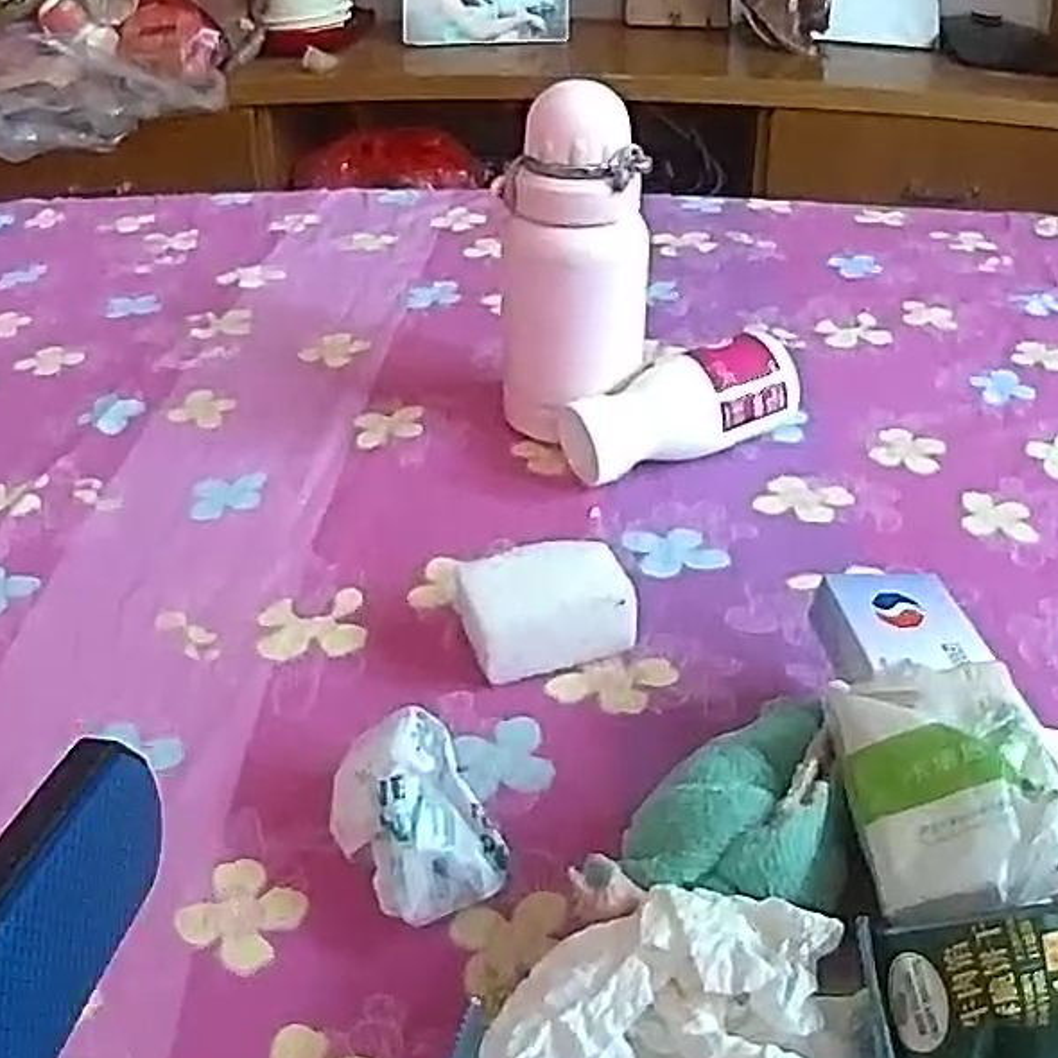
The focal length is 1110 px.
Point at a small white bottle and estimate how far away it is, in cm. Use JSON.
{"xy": [689, 406], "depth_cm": 49.6}
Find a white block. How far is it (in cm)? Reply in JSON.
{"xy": [546, 612], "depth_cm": 38.3}
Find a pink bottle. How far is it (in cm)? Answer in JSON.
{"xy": [576, 262], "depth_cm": 48.1}
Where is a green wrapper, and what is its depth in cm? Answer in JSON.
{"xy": [734, 827], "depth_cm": 27.6}
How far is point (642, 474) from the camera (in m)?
0.512
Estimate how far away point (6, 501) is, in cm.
47.4
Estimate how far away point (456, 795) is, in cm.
31.9
